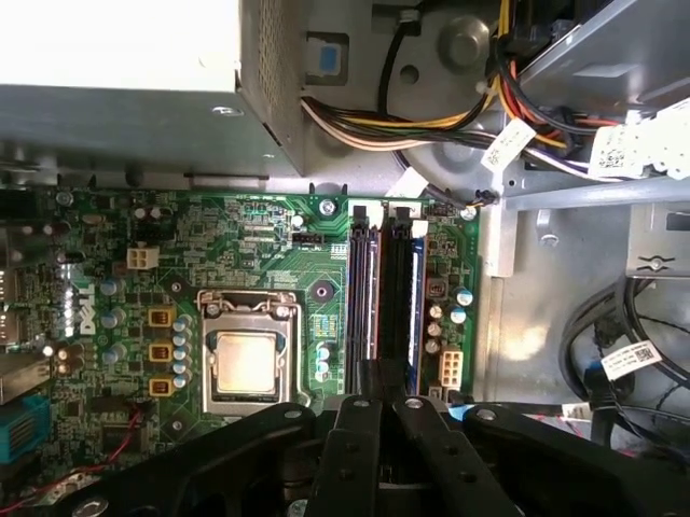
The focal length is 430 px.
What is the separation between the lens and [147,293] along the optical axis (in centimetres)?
21.9

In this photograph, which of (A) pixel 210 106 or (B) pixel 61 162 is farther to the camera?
(B) pixel 61 162

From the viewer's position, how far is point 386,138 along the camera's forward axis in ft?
0.69

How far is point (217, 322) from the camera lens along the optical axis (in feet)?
0.71

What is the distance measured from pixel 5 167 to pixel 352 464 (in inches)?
8.11

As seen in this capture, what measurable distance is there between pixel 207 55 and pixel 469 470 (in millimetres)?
91

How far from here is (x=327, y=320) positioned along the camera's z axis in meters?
0.22

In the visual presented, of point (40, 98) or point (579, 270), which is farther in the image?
point (579, 270)

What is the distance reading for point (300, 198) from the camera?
0.22 m

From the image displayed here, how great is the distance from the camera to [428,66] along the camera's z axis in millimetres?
221

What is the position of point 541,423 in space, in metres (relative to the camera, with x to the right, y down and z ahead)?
(0.050, 0.041, 0.109)

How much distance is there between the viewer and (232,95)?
2.98 inches

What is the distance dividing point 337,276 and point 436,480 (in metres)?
0.15

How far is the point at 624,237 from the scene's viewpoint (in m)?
0.24

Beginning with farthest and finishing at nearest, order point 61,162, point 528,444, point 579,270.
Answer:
point 579,270, point 61,162, point 528,444

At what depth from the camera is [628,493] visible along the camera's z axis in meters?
0.08

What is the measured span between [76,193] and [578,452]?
0.773ft

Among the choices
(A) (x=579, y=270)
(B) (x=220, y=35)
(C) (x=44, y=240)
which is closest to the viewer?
(B) (x=220, y=35)

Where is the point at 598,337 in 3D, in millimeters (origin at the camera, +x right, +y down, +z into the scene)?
(139, 41, 232)

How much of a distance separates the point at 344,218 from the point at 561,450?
0.15 meters

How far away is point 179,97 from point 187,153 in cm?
7.8

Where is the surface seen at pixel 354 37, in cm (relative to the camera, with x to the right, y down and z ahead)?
(0.4, -11.6, 21.8)

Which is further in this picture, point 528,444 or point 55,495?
point 55,495
